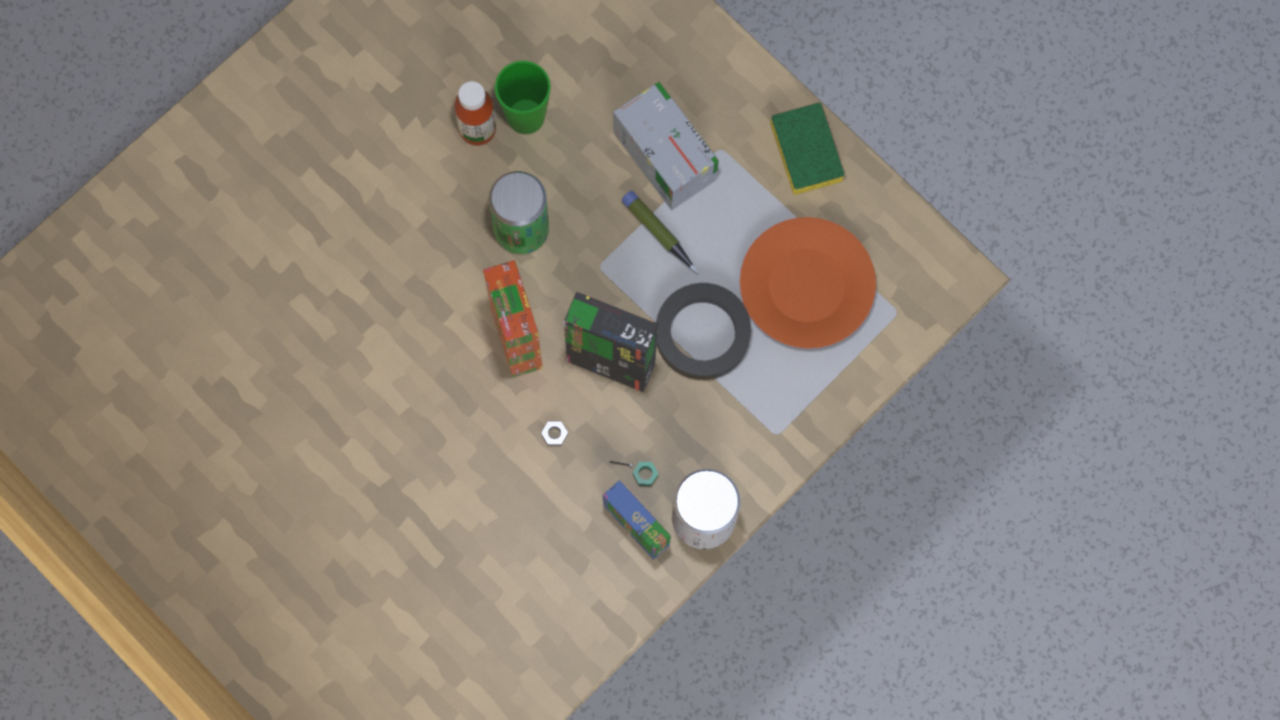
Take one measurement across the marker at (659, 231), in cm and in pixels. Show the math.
Physical size ≈ 12.6 cm
Endpoints: (625, 194), (697, 272)
Apparent size = √((697 − 625)² + (272 − 194)²) = 106 px
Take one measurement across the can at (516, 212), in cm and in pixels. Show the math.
Physical size ≈ 6.4 cm
Endpoints: (491, 215), (547, 210)
Apparent size = √((547 − 491)² + (215 − 210)²) = 56 px
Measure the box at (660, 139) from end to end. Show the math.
Physical size ≈ 13.4 cm
Endpoints: (631, 100), (699, 191)
Apparent size = √((699 − 631)² + (191 − 100)²) = 114 px
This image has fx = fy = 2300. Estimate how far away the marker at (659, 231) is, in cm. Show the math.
Distance = focal length × physical size ÷ apparent size = 2300 × 12.6 ÷ 106 = 273.4 cm
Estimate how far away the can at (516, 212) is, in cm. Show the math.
Distance = focal length × physical size ÷ apparent size = 2300 × 6.4 ÷ 56 = 262.9 cm
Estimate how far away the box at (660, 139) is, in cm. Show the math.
Distance = focal length × physical size ÷ apparent size = 2300 × 13.4 ÷ 114 = 270.4 cm
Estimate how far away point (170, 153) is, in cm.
275.9
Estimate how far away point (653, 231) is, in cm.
272.2
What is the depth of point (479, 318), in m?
2.713
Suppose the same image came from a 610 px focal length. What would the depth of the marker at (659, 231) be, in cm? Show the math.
Distance = focal length × physical size ÷ apparent size = 610 × 12.6 ÷ 106 = 72.5 cm
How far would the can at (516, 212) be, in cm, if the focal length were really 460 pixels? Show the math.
Distance = focal length × physical size ÷ apparent size = 460 × 6.4 ÷ 56 = 52.6 cm
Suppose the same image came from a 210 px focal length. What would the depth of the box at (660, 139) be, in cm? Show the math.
Distance = focal length × physical size ÷ apparent size = 210 × 13.4 ÷ 114 = 24.7 cm
